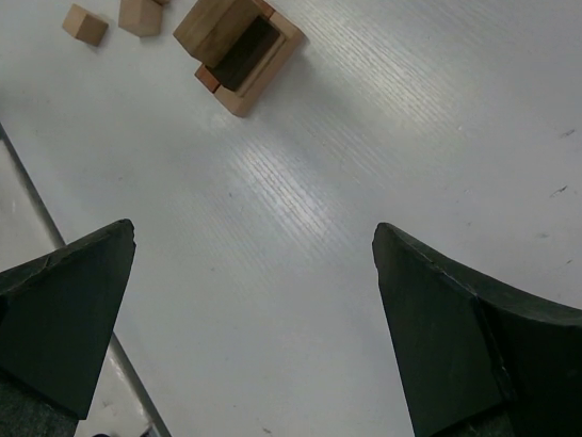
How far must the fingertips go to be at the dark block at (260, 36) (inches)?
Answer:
Measured from the fingertips, the dark block at (260, 36) is 8.4 inches away.
